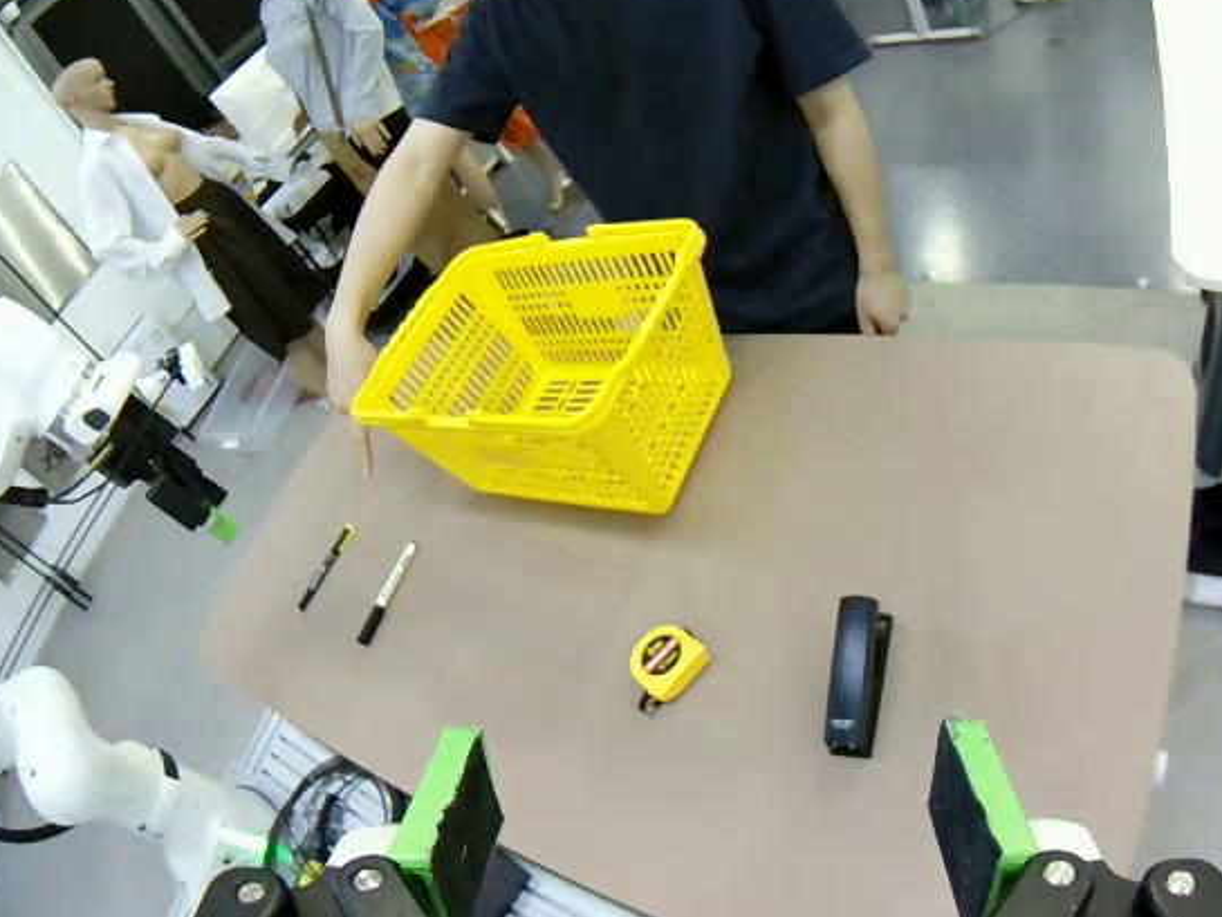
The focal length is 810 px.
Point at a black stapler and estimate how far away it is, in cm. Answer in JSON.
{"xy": [864, 631], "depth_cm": 58.7}
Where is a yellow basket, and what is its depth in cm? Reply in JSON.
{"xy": [559, 373], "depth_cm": 100.0}
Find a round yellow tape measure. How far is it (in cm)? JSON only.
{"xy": [669, 658], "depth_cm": 67.7}
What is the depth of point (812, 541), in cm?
71.4
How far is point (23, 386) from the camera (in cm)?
52.6
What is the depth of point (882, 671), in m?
0.596
